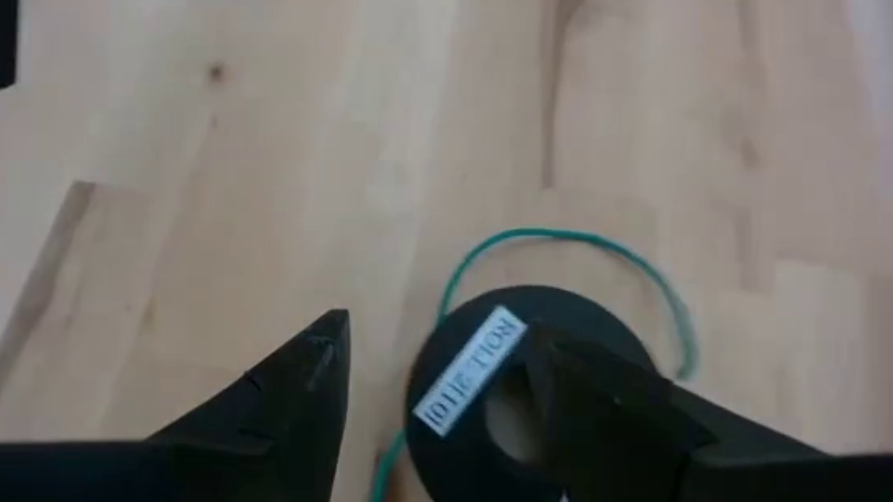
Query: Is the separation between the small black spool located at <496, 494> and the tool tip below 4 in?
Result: yes
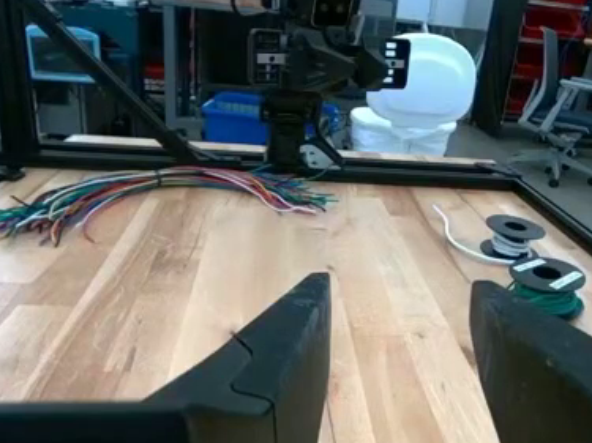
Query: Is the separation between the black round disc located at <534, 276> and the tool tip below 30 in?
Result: yes
